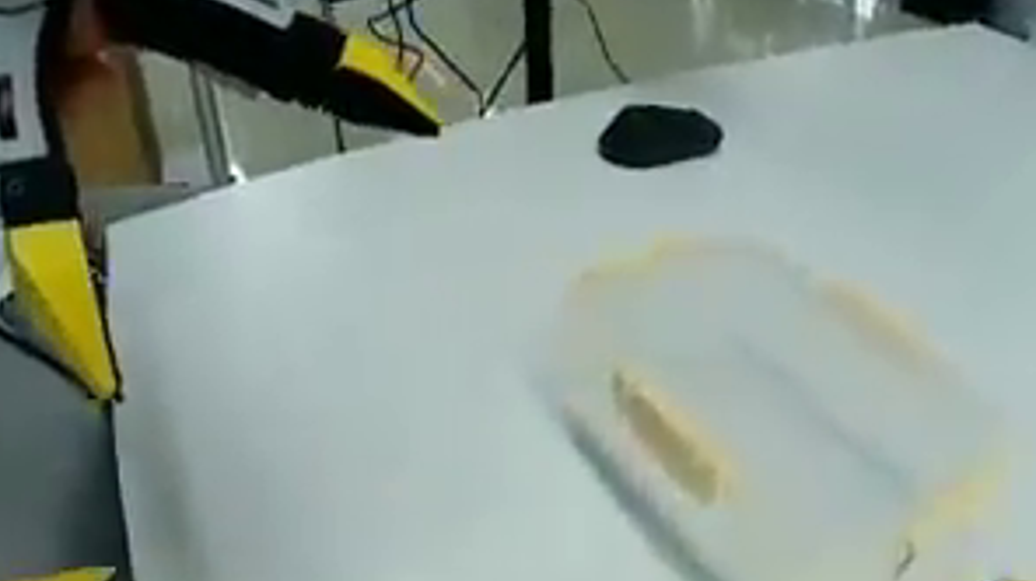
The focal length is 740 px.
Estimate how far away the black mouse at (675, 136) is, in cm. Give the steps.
Actual size ≈ 9.7 cm
Endpoints: (603, 136), (722, 136)
Size in the image = 722 - 603 = 119 px
Depth = focal length · actual size / size in the image = 740 · 9.7 / 119 = 60.3 cm
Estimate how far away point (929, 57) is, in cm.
81.5
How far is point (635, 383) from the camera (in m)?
0.263
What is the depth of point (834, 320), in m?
0.397
